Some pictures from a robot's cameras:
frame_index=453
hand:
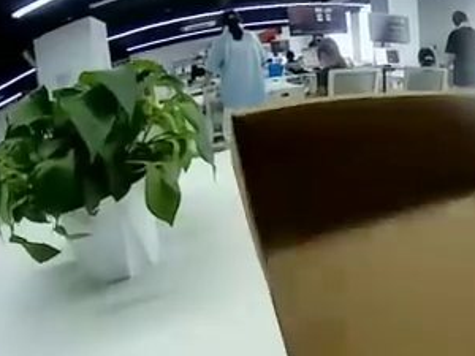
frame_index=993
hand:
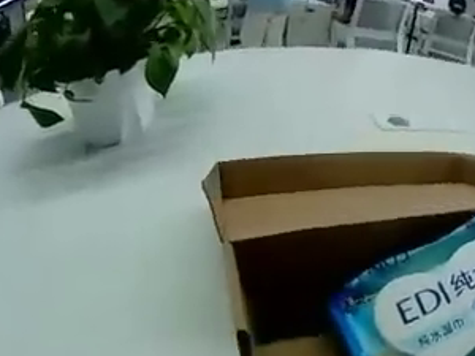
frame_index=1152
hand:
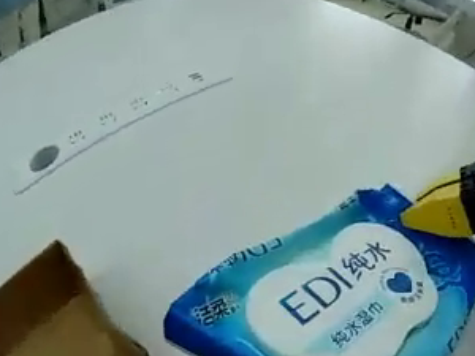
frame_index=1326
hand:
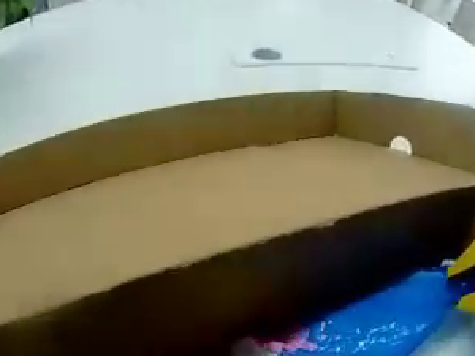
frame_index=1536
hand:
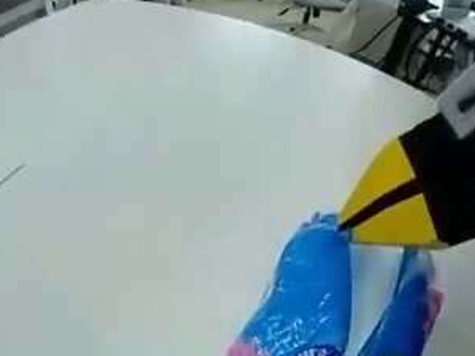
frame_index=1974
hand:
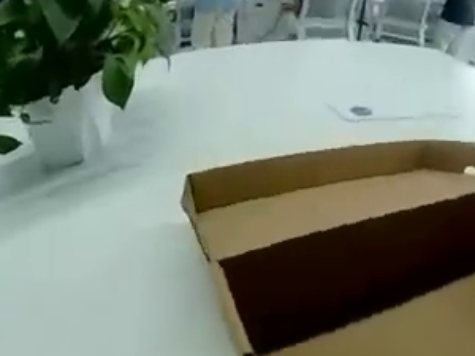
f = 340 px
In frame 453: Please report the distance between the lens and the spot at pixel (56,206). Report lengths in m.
0.347 metres
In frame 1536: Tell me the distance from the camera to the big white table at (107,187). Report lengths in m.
0.252 metres
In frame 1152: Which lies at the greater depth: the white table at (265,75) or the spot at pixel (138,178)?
The white table at (265,75)
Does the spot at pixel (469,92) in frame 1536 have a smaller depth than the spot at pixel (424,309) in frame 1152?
Yes
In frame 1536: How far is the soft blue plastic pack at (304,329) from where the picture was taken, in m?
0.125 metres
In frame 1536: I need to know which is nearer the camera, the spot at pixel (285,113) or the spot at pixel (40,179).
The spot at pixel (40,179)
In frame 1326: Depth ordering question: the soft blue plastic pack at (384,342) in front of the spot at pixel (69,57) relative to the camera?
Yes
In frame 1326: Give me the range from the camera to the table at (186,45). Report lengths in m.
0.444 metres
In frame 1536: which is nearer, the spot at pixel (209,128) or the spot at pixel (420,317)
The spot at pixel (420,317)
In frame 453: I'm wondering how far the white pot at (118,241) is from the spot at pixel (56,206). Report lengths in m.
0.112 metres
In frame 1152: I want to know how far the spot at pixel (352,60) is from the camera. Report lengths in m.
0.472 metres
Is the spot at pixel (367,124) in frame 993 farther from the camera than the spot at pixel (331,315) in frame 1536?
Yes
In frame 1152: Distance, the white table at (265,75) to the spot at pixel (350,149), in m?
0.173 metres
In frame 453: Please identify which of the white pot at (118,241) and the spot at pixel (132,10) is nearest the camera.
The white pot at (118,241)
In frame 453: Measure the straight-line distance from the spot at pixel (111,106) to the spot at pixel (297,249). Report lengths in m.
0.268 metres
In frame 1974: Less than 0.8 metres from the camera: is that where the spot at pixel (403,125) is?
Yes
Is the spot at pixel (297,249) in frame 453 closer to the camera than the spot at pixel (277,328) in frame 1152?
No
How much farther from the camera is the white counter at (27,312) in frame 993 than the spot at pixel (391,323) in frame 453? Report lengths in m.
0.120 metres
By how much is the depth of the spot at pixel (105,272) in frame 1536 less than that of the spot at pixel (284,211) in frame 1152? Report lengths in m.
0.066 metres
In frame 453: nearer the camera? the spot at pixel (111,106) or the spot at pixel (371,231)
The spot at pixel (371,231)
